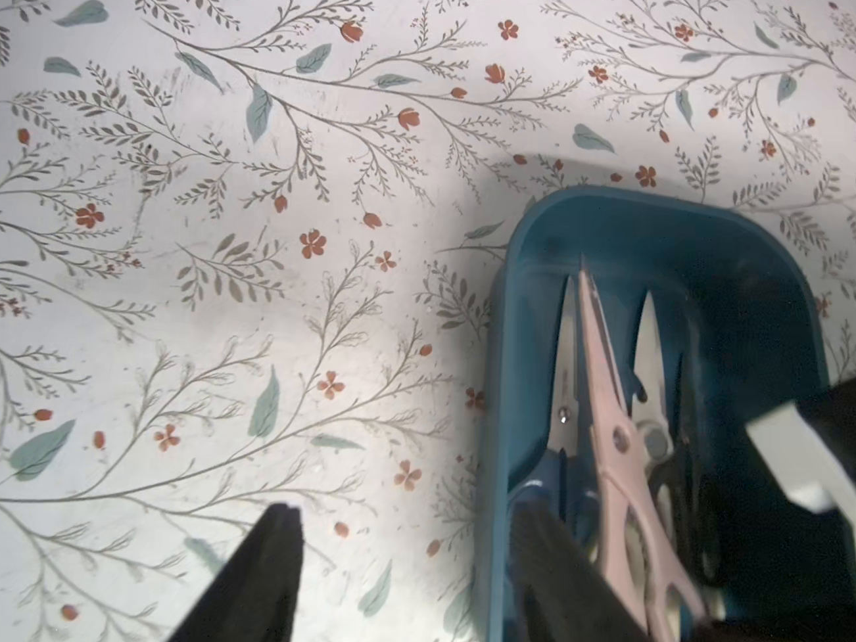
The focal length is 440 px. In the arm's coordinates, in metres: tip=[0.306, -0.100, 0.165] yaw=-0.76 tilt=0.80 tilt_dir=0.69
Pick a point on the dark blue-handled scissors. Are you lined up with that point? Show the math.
Dark blue-handled scissors: pixel (556, 483)
Going straight down, the gripper lands at: (366, 469)
Gap right in the picture ≈ 0.107 m
Gap up in the picture ≈ -0.009 m
Picture right, in the arm's axes = (cos(yaw), sin(yaw)) = (cos(-0.76), sin(-0.76)) = (0.725, -0.689)
Picture up, in the arm's axes = (-sin(yaw), cos(yaw)) = (0.689, 0.725)
Move = gap right × picture right + gap up × picture up = 0.107 × (0.725, -0.689) + (-0.009) × (0.689, 0.725) = (0.071, -0.080) m
Target = tip + move = (0.306, -0.100) + (0.071, -0.080) = (0.377, -0.180) m
Distance to move = √(0.071² + (-0.080)²) = 0.107 m
Lined up (within 0.02 m)? 0.107 ≥ 0.02, so no
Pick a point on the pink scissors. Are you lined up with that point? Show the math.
Pink scissors: pixel (622, 461)
Going straight down, the gripper lands at: (366, 469)
Gap right in the picture ≈ 0.119 m
Gap up in the picture ≈ 0.004 m
Picture right, in the arm's axes = (cos(yaw), sin(yaw)) = (cos(-0.76), sin(-0.76)) = (0.725, -0.689)
Picture up, in the arm's axes = (-sin(yaw), cos(yaw)) = (0.689, 0.725)
Move = gap right × picture right + gap up × picture up = 0.119 × (0.725, -0.689) + 0.004 × (0.689, 0.725) = (0.089, -0.079) m
Target = tip + move = (0.306, -0.100) + (0.089, -0.079) = (0.395, -0.179) m
Distance to move = √(0.089² + (-0.079)²) = 0.119 m
Lined up (within 0.02 m)? 0.119 ≥ 0.02, so no
